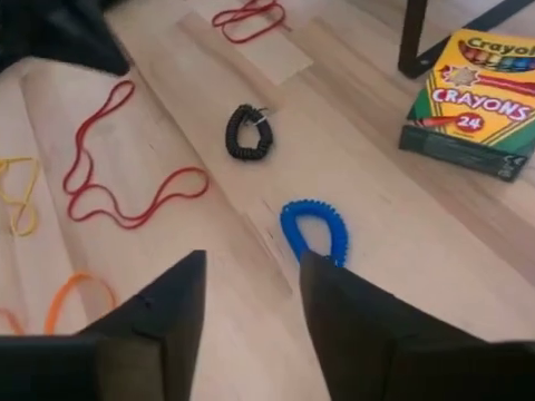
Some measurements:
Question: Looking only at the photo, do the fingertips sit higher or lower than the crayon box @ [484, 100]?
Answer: Lower

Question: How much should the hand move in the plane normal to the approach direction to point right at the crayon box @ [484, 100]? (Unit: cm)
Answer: Right: 15.4 cm; up: 3.6 cm

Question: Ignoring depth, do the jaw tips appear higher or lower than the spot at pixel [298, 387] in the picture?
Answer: Higher

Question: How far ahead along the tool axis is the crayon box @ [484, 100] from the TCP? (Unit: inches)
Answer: About 5.5 in

